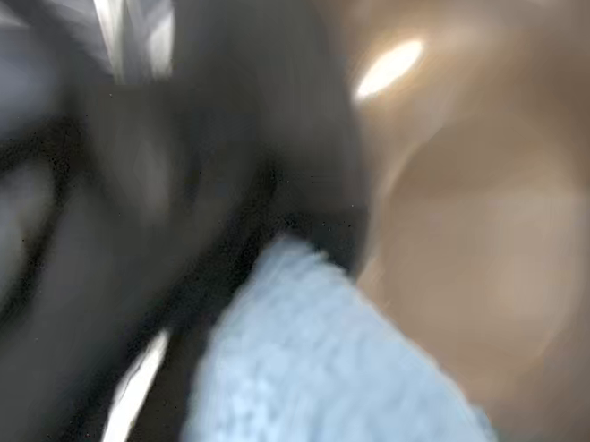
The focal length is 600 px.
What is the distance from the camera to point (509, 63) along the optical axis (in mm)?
297

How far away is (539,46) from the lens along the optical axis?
0.28 meters

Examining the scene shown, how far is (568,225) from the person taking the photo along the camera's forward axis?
281 mm

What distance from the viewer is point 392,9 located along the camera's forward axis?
34.0 centimetres

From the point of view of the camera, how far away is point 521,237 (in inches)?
11.89

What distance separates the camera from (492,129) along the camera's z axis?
322 mm

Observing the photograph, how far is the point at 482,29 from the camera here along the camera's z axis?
0.30m

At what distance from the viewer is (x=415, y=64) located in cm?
34.8
